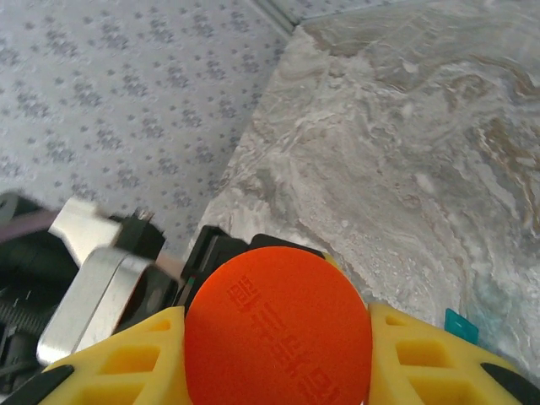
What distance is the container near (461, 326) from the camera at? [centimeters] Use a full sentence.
The z-distance from the camera to the container near (461, 326) is 26.9 centimeters.

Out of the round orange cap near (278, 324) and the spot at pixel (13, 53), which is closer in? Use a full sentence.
Of the round orange cap near (278, 324) and the spot at pixel (13, 53), nearest the camera position is the round orange cap near (278, 324).

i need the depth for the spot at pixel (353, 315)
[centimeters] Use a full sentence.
Looking through the camera, the spot at pixel (353, 315) is about 7.6 centimeters away.

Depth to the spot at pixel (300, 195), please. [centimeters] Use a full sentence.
The distance from the camera to the spot at pixel (300, 195) is 52.8 centimeters.

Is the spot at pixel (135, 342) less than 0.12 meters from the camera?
yes

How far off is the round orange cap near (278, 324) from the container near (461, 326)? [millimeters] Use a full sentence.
The segment joining the container near (461, 326) and the round orange cap near (278, 324) has a length of 258 millimeters.

